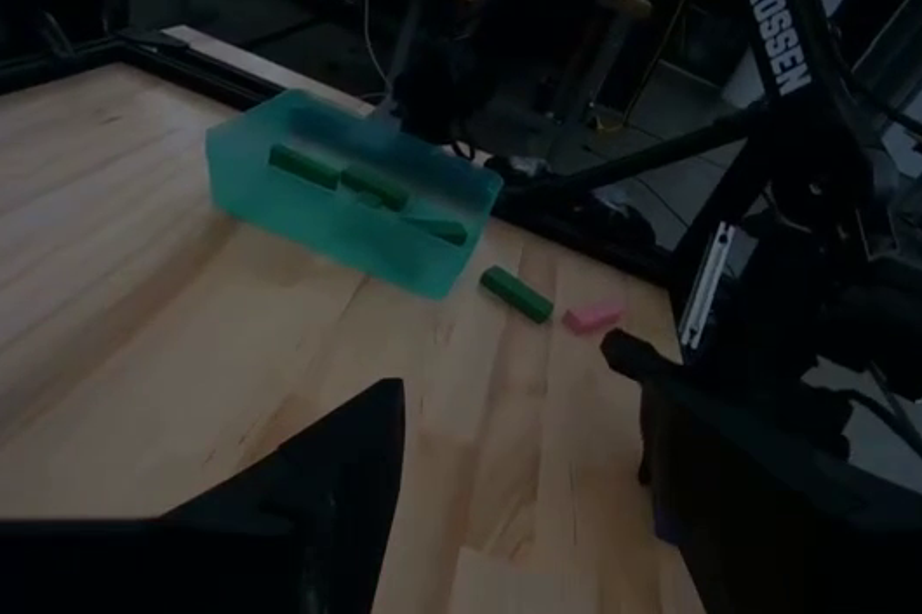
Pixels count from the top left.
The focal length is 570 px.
Prompt: Left or right: where is the teal tray at (348,230) relative to the jaws?
A. right
B. left
Response: B

Prompt: How far past the fingertips, in the pointing direction, is the teal tray at (348,230)?
A. 40 cm
B. 189 cm
C. 112 cm
D. 67 cm
Response: A

